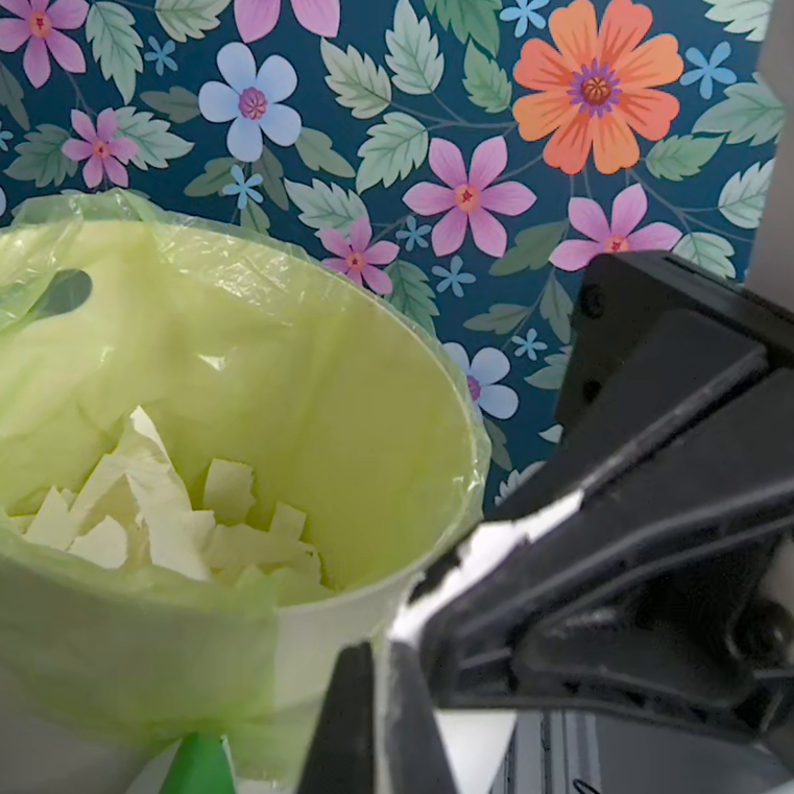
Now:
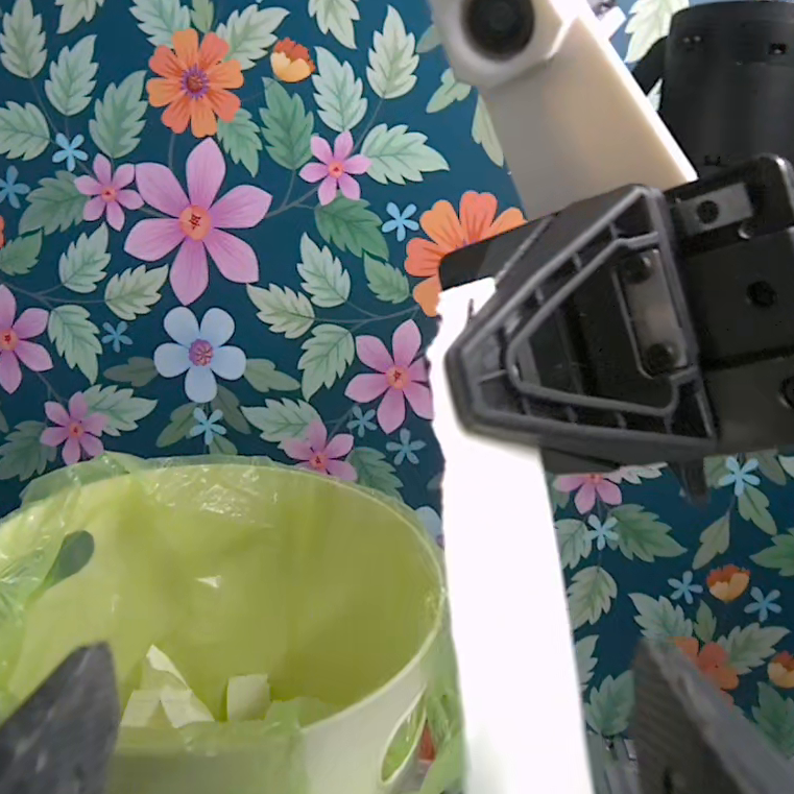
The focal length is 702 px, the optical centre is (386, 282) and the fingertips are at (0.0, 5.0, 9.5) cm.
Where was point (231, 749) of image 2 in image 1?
[190, 609]
